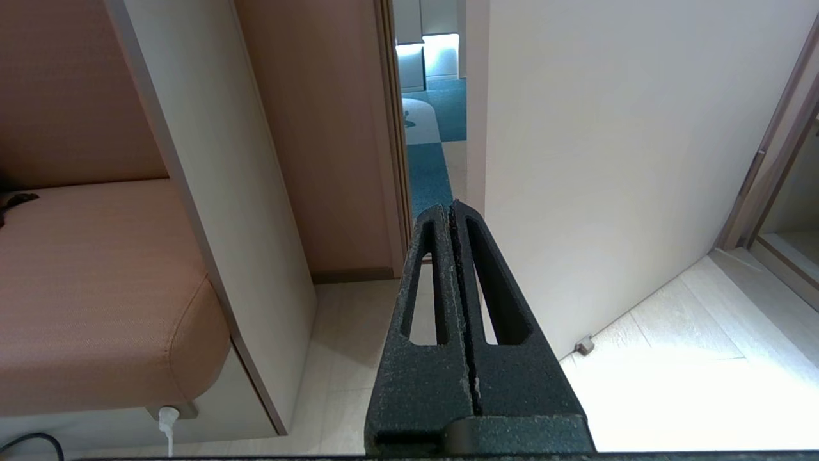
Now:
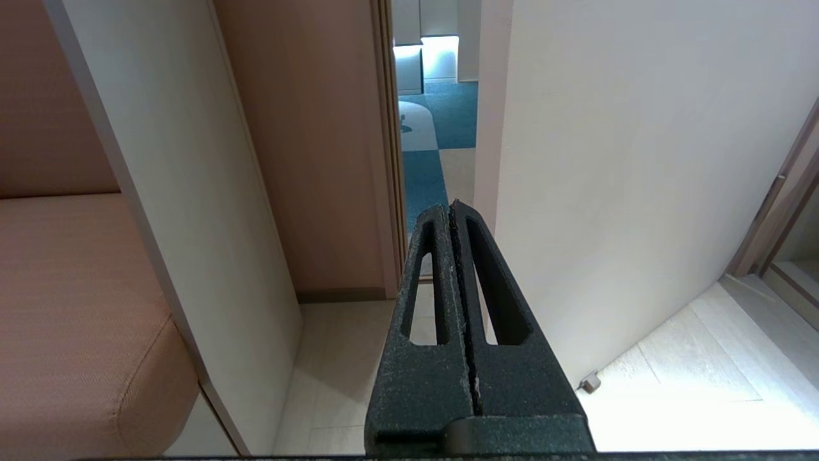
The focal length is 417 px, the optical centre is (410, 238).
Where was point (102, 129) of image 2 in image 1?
[153, 108]
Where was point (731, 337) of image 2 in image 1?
[718, 304]
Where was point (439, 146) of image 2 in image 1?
[441, 139]
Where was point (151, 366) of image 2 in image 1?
[193, 316]
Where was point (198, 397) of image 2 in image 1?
[230, 349]
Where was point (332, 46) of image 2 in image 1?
[342, 40]
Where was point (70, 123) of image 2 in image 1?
[109, 115]
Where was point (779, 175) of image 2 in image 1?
[759, 151]
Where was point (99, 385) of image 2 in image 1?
[151, 329]
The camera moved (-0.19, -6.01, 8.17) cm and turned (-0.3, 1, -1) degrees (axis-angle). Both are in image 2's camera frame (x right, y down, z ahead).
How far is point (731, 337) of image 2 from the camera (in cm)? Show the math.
Same point in image 1: (718, 304)
Lens distortion: small
Corrected for the turn = (718, 304) rotated by (0.3, -1, 1) degrees = (705, 306)
Disparity in y = 306 - 337 = -31 px
Pixels from centre = 306 - 238 = 68 px
Depth = (focal length * move down - pixels from centre * move ahead) / disparity = (417 * (-6.01) - 68 * 8.17) / (-31) = (-2506.17 - 555.56) / (-31) = -3061.73 / (-31) = 98.8 cm
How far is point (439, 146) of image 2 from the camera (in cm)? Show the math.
Same point in image 1: (441, 139)
Lens distortion: small
Corrected for the turn = (441, 139) rotated by (0.3, -1, 1) degrees = (435, 137)
Disparity in y = 137 - 146 = -9 px, too small to triangulate
Depth: about 211.1 cm
